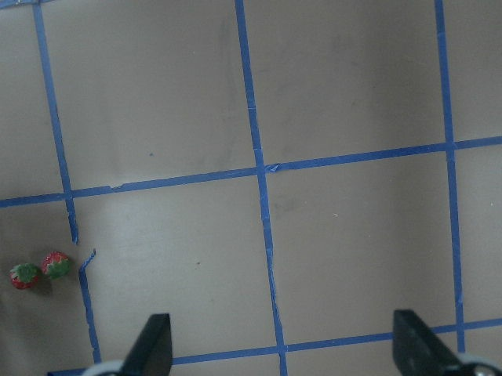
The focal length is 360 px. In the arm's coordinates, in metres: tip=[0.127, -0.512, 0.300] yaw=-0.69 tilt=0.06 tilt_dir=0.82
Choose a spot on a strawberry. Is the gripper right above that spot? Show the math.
Strawberry: pixel (25, 274)
Where the gripper would land: (263, 224)
Offset right in the picture ~ -0.291 m
Offset up in the picture ~ -0.051 m
Picture right, in the arm's axes = (cos(yaw), sin(yaw)) = (cos(-0.69), sin(-0.69)) = (0.771, -0.637)
Picture up, in the arm's axes = (-sin(yaw), cos(yaw)) = (0.637, 0.771)
Move = offset right * picture right + offset up * picture up = -0.291 * (0.771, -0.637) + (-0.051) * (0.637, 0.771) = (-0.257, 0.146) m
Target = tip + move = (0.127, -0.512) + (-0.257, 0.146) = (-0.130, -0.366) m
Length of the move = sqrt((-0.257)**2 + 0.146**2) = 0.296 m
Lined up (within 0.02 m)? 0.296 >= 0.02, so no
